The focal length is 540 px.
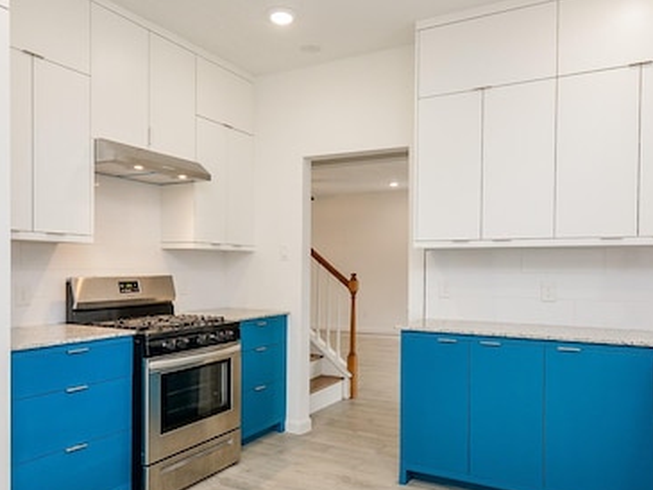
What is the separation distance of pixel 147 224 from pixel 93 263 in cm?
54

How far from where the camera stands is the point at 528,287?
330 centimetres

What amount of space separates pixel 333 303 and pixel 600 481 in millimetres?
3691

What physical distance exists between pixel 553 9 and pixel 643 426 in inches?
89.9

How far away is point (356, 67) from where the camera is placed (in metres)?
4.09

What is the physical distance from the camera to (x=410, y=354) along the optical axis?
10.2 ft

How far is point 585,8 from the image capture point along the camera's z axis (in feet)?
9.74

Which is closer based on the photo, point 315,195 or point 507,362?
point 507,362

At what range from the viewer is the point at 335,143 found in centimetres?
413

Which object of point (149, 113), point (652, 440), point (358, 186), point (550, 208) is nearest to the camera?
point (652, 440)

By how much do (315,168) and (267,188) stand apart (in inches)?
106

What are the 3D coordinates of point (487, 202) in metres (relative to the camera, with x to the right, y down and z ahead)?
(0.96, -0.24, 3.16)

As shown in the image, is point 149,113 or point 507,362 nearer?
point 507,362

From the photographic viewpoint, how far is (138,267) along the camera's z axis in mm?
3781

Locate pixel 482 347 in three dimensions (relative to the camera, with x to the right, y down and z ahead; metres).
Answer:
(0.87, 0.57, 2.87)

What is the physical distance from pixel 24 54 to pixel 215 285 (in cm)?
208

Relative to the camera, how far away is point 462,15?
3.33 m

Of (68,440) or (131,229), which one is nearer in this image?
(68,440)

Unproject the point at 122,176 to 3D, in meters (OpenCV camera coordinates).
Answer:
(-1.32, -0.43, 3.67)

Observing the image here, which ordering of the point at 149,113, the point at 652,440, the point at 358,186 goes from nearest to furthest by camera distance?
the point at 652,440 < the point at 149,113 < the point at 358,186

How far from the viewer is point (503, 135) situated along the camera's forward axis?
10.3ft

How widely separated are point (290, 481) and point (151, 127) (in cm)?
237

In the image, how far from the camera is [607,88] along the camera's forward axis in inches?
113
